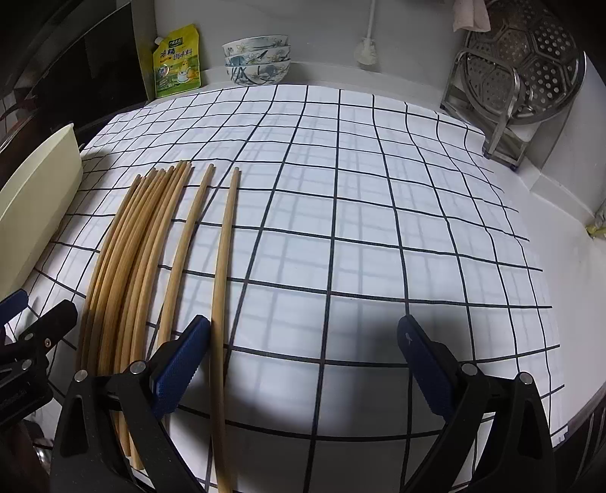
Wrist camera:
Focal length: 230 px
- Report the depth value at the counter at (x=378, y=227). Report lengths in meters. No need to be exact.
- 0.16 m
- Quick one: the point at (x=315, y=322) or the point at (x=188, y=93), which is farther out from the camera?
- the point at (x=188, y=93)
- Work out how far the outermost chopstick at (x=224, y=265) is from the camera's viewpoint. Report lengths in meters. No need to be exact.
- 0.13 m
